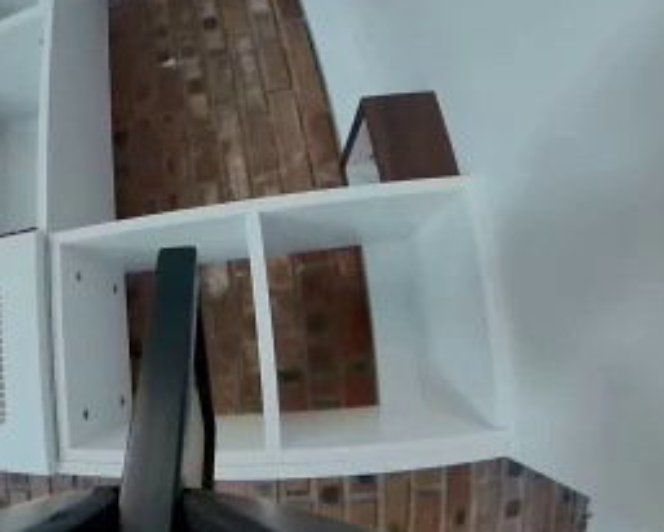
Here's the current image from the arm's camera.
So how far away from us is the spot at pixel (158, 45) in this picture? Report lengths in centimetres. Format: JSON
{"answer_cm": 78.7}
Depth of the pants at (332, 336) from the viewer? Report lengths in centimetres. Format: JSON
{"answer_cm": null}
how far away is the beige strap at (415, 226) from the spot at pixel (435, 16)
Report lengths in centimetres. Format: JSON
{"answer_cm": null}
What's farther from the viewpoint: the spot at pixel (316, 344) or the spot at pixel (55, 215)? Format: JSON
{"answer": "spot at pixel (316, 344)"}
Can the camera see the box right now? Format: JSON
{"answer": true}
